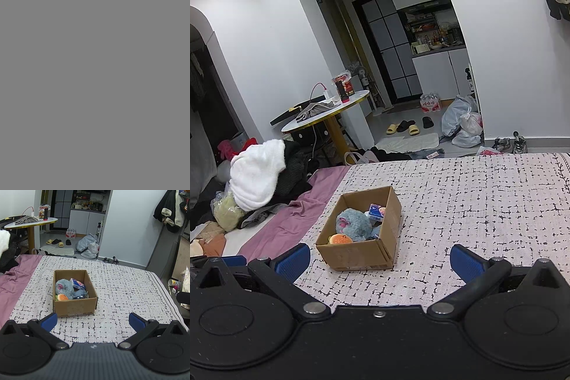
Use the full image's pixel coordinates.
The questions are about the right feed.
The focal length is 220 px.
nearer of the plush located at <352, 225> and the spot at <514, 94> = plush located at <352, 225>
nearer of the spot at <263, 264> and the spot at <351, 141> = spot at <263, 264>
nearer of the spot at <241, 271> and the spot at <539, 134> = spot at <241, 271>
